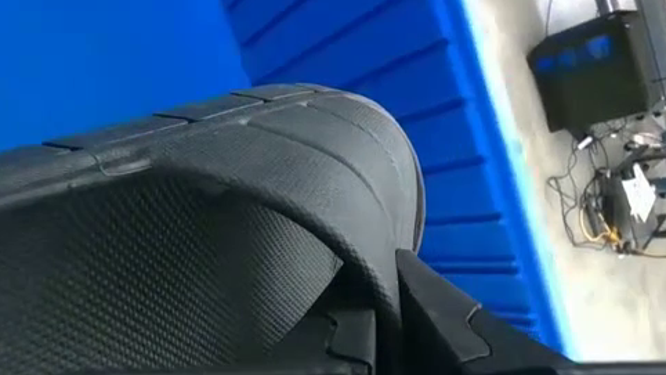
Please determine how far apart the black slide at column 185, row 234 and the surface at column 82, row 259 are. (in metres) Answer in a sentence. The estimated distance from the surface at column 82, row 259 to the black slide at column 185, row 234 is 0.026 m.
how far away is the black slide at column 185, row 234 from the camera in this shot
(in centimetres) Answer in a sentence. Relative to the camera, the black slide at column 185, row 234 sits at a depth of 12.9 cm.
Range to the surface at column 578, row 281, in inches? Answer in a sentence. Relative to the camera, the surface at column 578, row 281 sits at a depth of 94.6 in.
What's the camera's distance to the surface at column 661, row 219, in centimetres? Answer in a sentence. The depth of the surface at column 661, row 219 is 296.8 cm.
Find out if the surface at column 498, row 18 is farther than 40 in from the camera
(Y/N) Y
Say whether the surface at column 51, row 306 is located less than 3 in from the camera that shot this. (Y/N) N
